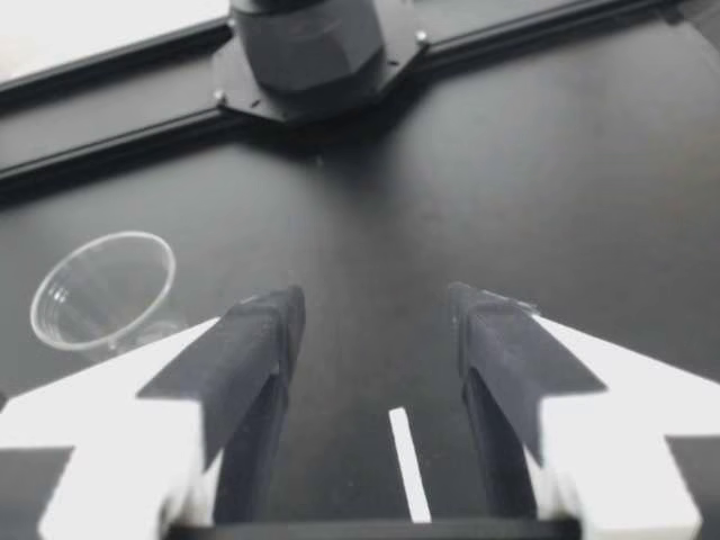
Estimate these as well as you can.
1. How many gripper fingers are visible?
There are two gripper fingers visible.
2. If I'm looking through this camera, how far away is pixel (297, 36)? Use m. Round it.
roughly 0.57 meters
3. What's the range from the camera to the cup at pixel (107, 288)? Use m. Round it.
roughly 0.49 meters
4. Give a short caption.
A robot gripper reaches over a black table with a clear cup and a thin white strip on it.
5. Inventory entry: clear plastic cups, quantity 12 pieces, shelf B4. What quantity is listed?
The listed quantity is 12 pieces.
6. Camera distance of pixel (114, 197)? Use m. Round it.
roughly 0.60 meters
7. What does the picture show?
It shows a gripper's dark-tipped fingers above a black surface, with a clear cup on the left, a thin white strip between the fingers, and a dark mount on a rail at the back.
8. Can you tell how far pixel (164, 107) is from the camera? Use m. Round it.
roughly 0.67 meters
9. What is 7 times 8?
7 times 8 is 56.
